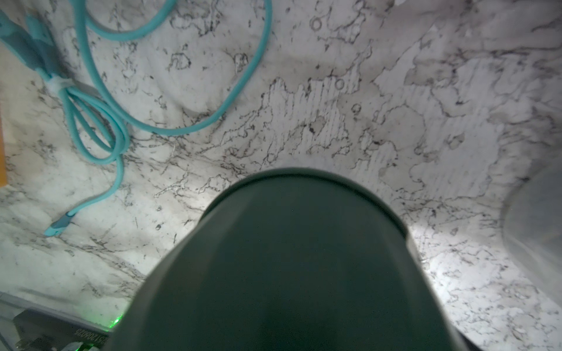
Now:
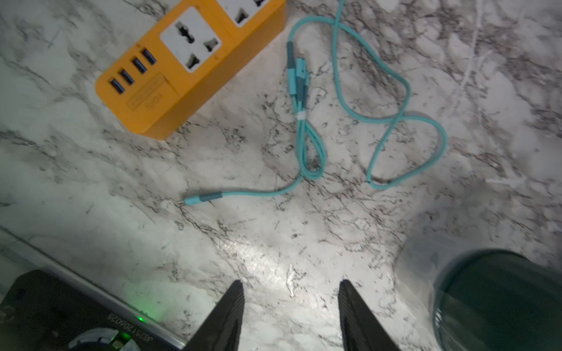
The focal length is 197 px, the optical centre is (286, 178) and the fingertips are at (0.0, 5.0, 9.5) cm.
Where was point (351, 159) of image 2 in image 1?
[159, 105]
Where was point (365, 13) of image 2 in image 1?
out of view
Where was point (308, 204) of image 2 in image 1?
[149, 186]
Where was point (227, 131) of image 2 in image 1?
[35, 147]
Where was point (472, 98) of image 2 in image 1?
out of view
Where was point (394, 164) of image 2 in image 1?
[214, 78]
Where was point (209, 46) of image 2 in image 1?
out of view
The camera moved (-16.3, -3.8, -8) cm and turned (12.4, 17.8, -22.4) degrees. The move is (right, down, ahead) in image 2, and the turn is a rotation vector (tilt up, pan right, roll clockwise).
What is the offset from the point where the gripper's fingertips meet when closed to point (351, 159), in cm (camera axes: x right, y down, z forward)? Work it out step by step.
In image 1: (159, 105)
Lens distortion: small
With the camera's turn undone = (159, 105) rotated by (-12.4, -17.8, 22.4) degrees = (109, 76)
Disparity in x = 109 − 351 = -242 px
Pixels from centre = 109 − 286 = -177 px
Depth = (focal length × move right − pixels from centre × move ahead) ÷ disparity = (197 × (-16.3) − (-177) × (-8)) ÷ (-242) = (-3211.1 − 1416) ÷ (-242) = -4627.1 ÷ (-242) = 19.1 cm
Right of the camera = (x − centre x) × depth ÷ focal length = (351 − 286) × 19.1 ÷ 197 = 6.3 cm
Down from the camera = (y − centre y) × depth ÷ focal length = (159 − 178) × 19.1 ÷ 197 = -1.8 cm
Offset = (right, down, depth) − fingertips = (6.3, -1.8, 19.1) − (0.0, 5.0, 9.5) = (6.3, -6.8, 9.6) cm
Between the fingers? no
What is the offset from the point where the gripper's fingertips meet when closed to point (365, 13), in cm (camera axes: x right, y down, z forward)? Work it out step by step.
In image 1: out of view, so can't triangulate
Depth ≈ 18.1 cm
Right of the camera ≈ 7.3 cm
Down from the camera ≈ -14.3 cm
Offset = (right, down, depth) − fingertips = (7.3, -14.3, 18.1) − (0.0, 5.0, 9.5) = (7.3, -19.3, 8.6) cm
Between the fingers? no
